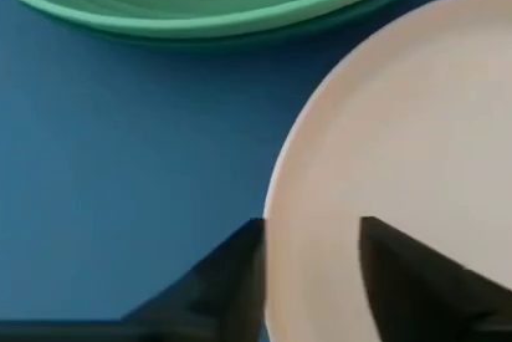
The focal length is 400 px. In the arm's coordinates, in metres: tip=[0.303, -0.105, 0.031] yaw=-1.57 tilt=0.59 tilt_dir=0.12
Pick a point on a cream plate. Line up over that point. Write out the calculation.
Cream plate: at (493, 153)
Going straight down, the gripper lands at: (310, 246)
Offset right in the picture ≈ 0.068 m
Offset up in the picture ≈ 0.033 m
Picture right, in the arm's axes = (cos(yaw), sin(yaw)) = (cos(-1.57), sin(-1.57)) = (0.001, -1.000)
Picture up, in the arm's axes = (-sin(yaw), cos(yaw)) = (1.000, 0.001)
Move = offset right * picture right + offset up * picture up = 0.068 * (0.001, -1.000) + 0.033 * (1.000, 0.001) = (0.033, -0.068) m
New position = tip + move = (0.303, -0.105) + (0.033, -0.068) = (0.336, -0.173) m
Length of the move = sqrt(0.033^2 + (-0.068)^2) = 0.076 m
Lined up before moving (within 0.02 m)? 0.076 >= 0.02, so no
